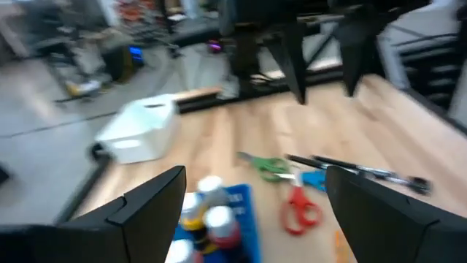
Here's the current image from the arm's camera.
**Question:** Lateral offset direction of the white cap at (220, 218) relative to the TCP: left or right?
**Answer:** Left.

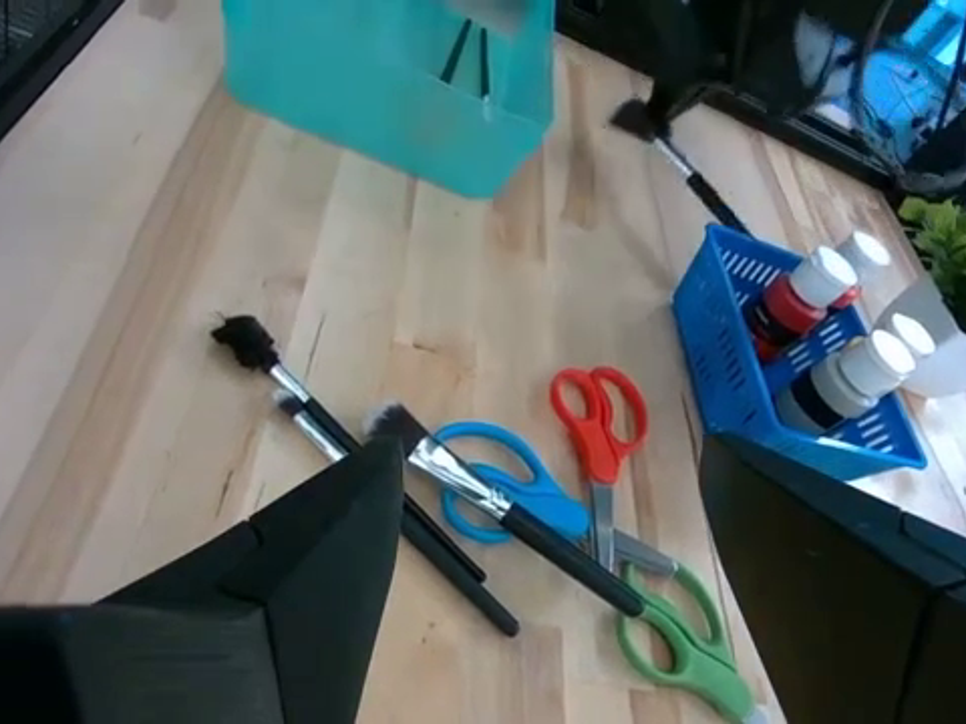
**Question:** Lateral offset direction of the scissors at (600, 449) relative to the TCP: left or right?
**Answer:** Right.

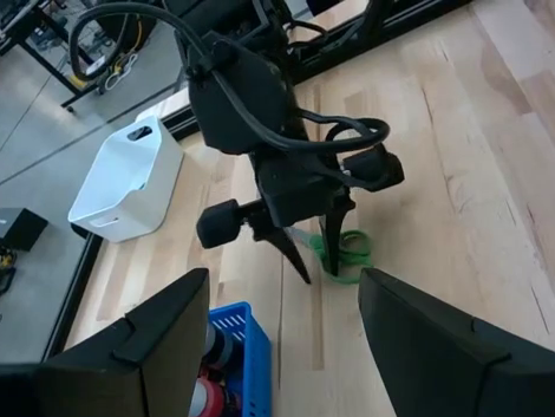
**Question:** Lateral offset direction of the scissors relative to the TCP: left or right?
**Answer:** Right.

